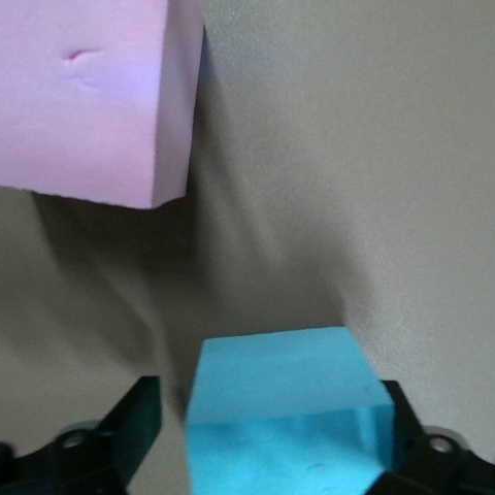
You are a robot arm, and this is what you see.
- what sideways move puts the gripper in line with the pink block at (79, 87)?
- Left: 1.5 inches.
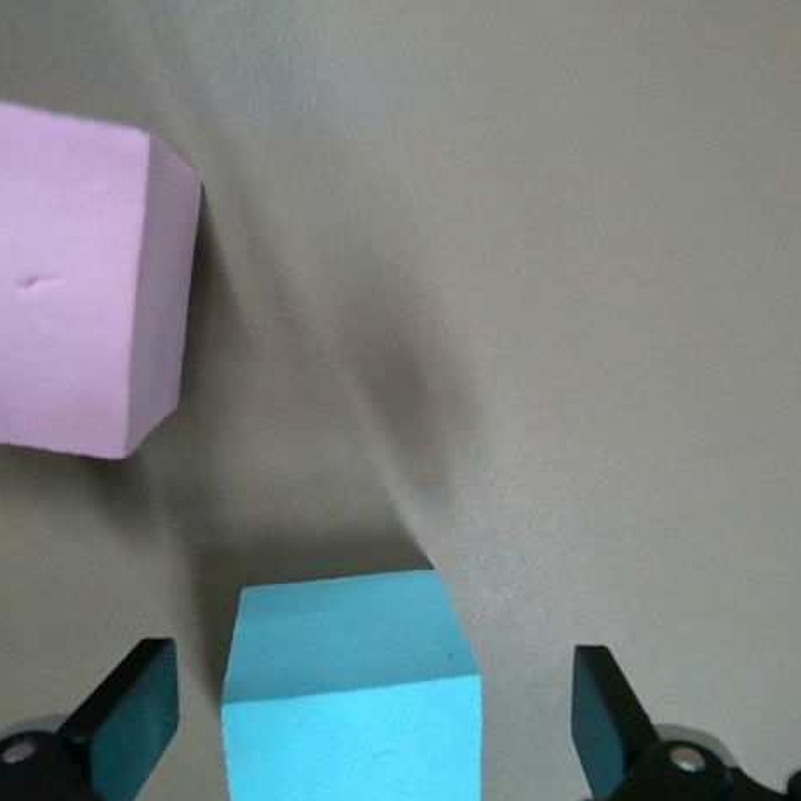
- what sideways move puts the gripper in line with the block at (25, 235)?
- Left: 2.4 inches.
